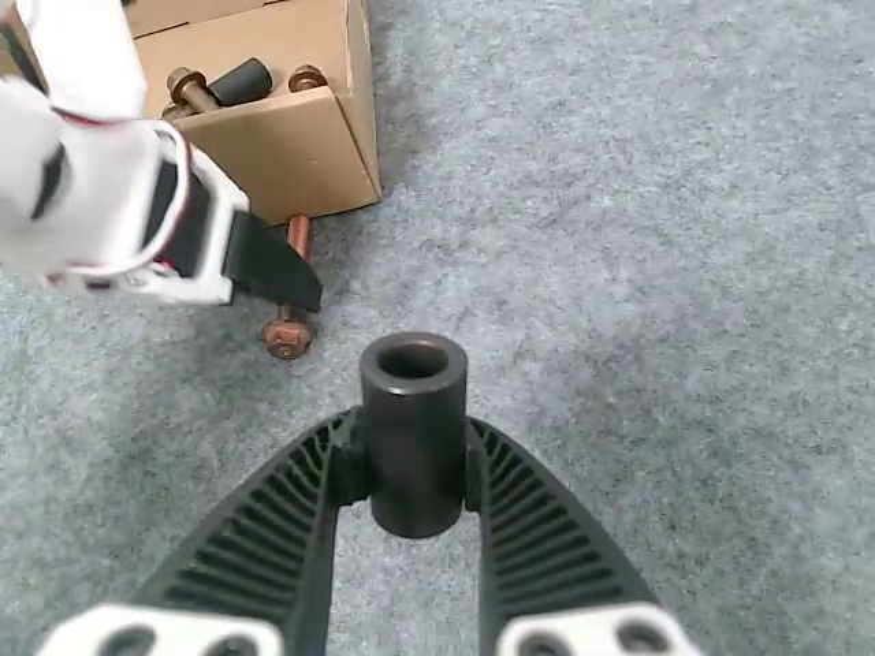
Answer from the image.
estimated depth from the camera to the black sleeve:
4 inches
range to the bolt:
10 inches
